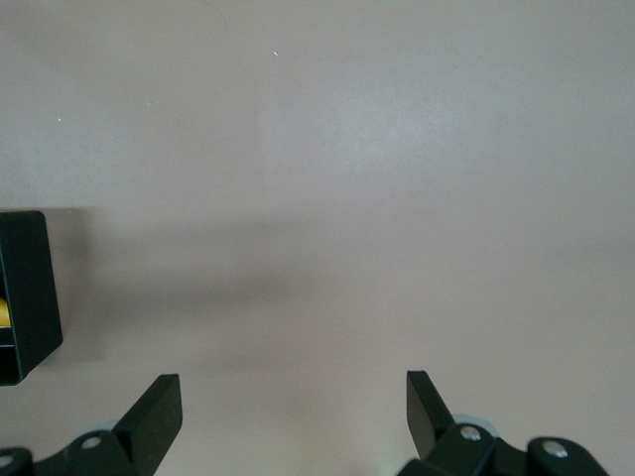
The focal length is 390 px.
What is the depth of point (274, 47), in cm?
54.8
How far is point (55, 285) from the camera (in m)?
0.596
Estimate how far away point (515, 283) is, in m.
0.607
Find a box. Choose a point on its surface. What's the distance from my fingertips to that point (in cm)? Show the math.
Where the fingertips would meet: pixel (294, 379), depth ~ 16.4 cm
Box: pixel (25, 288), depth ~ 52.3 cm
Forward = object depth - fingertip depth = 52.3 - 16.4 = 35.9 cm
Right of the fingertips ~ -39.5 cm
Down from the fingertips ~ 0.7 cm
Straight-line distance = sqrt(forward**2 + right**2 + down**2) = sqrt(35.9**2 + (-39.5)**2 + 0.7**2) = 53.4 cm
